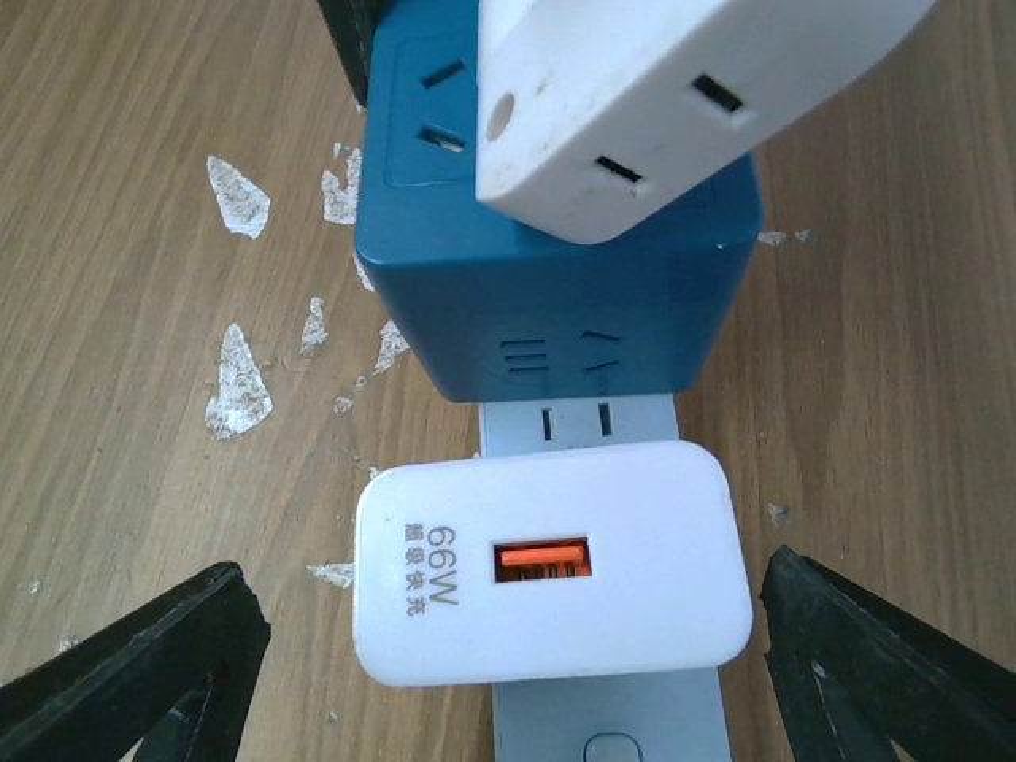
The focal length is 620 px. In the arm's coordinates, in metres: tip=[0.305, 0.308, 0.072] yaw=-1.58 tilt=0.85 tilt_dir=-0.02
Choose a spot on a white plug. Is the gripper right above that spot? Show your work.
White plug: at (554, 583)
Where the gripper would land: (513, 596)
Offset right in the image ≈ 0.005 m
Offset up in the image ≈ 0.001 m
Image right, in the arm's axes = (cos(yaw), sin(yaw)) = (cos(-1.58), sin(-1.58)) = (-0.009, -1.000)
Image up, in the arm's axes = (-sin(yaw), cos(yaw)) = (1.000, -0.009)
Move = offset right × image right + offset up × image up = 0.005 × (-0.009, -1.000) + 0.001 × (1.000, -0.009) = (0.001, -0.005) m
Target = tip + move = (0.305, 0.308) + (0.001, -0.005) = (0.306, 0.303) m
Distance to move = √(0.001² + (-0.005)²) = 0.005 m
Lined up (within 0.02 m)? 0.005 < 0.02, so yes
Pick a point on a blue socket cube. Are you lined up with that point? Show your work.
Blue socket cube: at (556, 292)
Where the gripper would land: (513, 596)
Offset right in the image ≈ 0.007 m
Offset up in the image ≈ 0.043 m
Image right, in the arm's axes = (cos(yaw), sin(yaw)) = (cos(-1.58), sin(-1.58)) = (-0.009, -1.000)
Image up, in the arm's axes = (-sin(yaw), cos(yaw)) = (1.000, -0.009)
Move = offset right × image right + offset up × image up = 0.007 × (-0.009, -1.000) + 0.043 × (1.000, -0.009) = (0.043, -0.007) m
Target = tip + move = (0.305, 0.308) + (0.043, -0.007) = (0.348, 0.301) m
Distance to move = √(0.043² + (-0.007)²) = 0.044 m
Lined up (within 0.02 m)? 0.044 ≥ 0.02, so no
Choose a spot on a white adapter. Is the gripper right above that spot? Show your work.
White adapter: at (683, 81)
Where the gripper would land: (513, 596)
Offset right in the image ≈ 0.015 m
Offset up in the image ≈ 0.039 m
Image right, in the arm's axes = (cos(yaw), sin(yaw)) = (cos(-1.58), sin(-1.58)) = (-0.009, -1.000)
Image up, in the arm's axes = (-sin(yaw), cos(yaw)) = (1.000, -0.009)
Move = offset right × image right + offset up × image up = 0.015 × (-0.009, -1.000) + 0.039 × (1.000, -0.009) = (0.039, -0.015) m
Target = tip + move = (0.305, 0.308) + (0.039, -0.015) = (0.344, 0.293) m
Distance to move = √(0.039² + (-0.015)²) = 0.042 m
Lined up (within 0.02 m)? 0.042 ≥ 0.02, so no
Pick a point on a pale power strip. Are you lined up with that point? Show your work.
Pale power strip: at (604, 426)
Where the gripper would land: (513, 596)
Offset right in the image ≈ 0.021 m
Offset up in the image ≈ 0.038 m
Image right, in the arm's axes = (cos(yaw), sin(yaw)) = (cos(-1.58), sin(-1.58)) = (-0.009, -1.000)
Image up, in the arm's axes = (-sin(yaw), cos(yaw)) = (1.000, -0.009)
Move = offset right × image right + offset up × image up = 0.021 × (-0.009, -1.000) + 0.038 × (1.000, -0.009) = (0.038, -0.021) m
Target = tip + move = (0.305, 0.308) + (0.038, -0.021) = (0.343, 0.287) m
Distance to move = √(0.038² + (-0.021)²) = 0.043 m
Lined up (within 0.02 m)? 0.043 ≥ 0.02, so no
